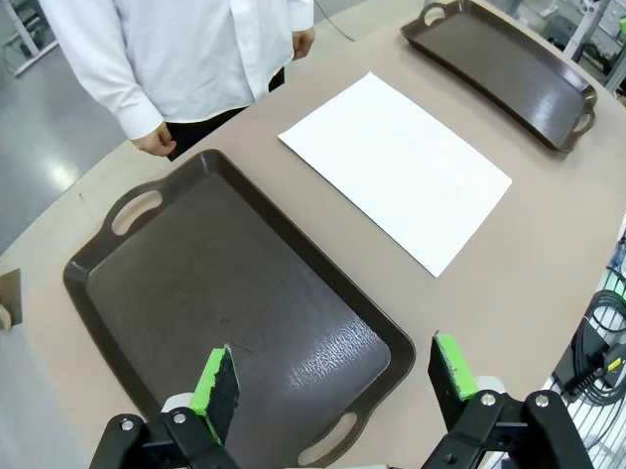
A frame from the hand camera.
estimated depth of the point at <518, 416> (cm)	8
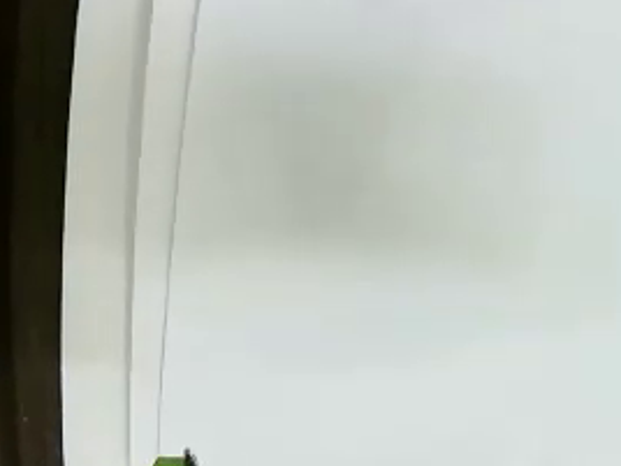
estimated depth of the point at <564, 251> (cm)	21
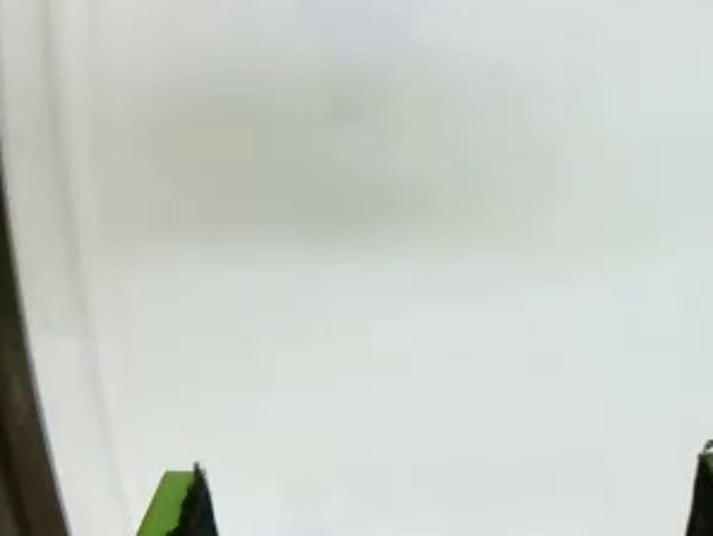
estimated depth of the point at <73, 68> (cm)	17
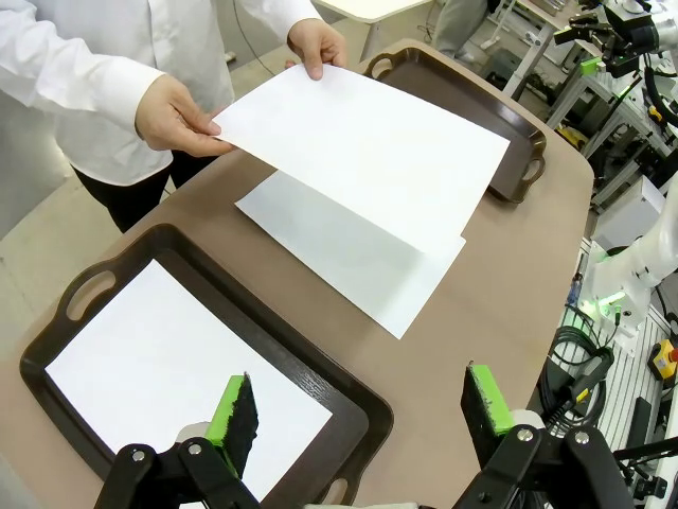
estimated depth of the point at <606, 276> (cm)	75
